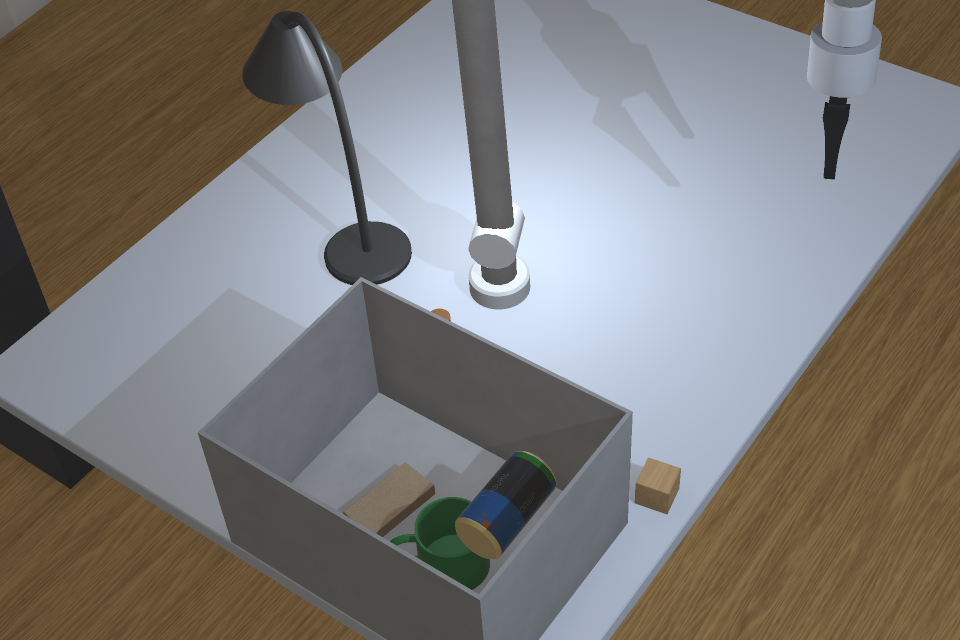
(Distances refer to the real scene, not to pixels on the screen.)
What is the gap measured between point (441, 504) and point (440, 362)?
0.608ft

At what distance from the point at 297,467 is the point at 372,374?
0.16 m

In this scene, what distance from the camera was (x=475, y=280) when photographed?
2045mm

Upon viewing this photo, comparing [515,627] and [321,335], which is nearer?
[515,627]

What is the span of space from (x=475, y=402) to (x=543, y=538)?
0.30 metres

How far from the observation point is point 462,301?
2066 millimetres

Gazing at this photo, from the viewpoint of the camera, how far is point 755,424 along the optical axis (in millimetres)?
1885

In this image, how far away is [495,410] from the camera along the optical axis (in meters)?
1.80

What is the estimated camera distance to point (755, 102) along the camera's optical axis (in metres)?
2.34

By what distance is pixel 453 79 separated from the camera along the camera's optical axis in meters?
2.43

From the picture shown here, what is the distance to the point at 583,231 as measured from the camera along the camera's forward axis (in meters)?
2.15

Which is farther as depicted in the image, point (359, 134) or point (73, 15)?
point (73, 15)

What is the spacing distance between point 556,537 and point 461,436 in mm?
337

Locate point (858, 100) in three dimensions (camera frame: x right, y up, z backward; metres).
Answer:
(0.620, 0.360, -2.334)

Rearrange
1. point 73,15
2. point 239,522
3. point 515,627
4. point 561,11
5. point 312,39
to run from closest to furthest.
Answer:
point 515,627 < point 239,522 < point 312,39 < point 561,11 < point 73,15

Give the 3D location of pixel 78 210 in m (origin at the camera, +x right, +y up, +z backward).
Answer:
(-0.976, 0.266, -3.466)

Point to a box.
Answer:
[391,500]

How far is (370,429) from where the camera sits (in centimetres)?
190.8
